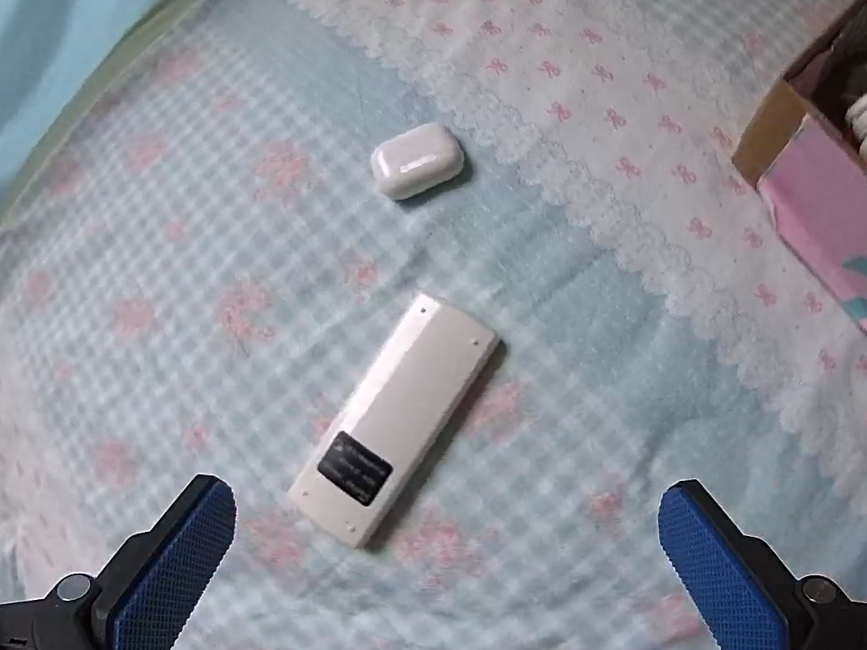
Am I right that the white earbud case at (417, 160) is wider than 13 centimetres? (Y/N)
N.
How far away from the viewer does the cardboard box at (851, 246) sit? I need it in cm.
22.8
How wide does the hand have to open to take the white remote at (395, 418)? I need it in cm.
5.6
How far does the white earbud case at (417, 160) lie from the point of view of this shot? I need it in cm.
30.7
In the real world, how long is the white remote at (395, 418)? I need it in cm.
15.4
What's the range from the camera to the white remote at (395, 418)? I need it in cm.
28.5
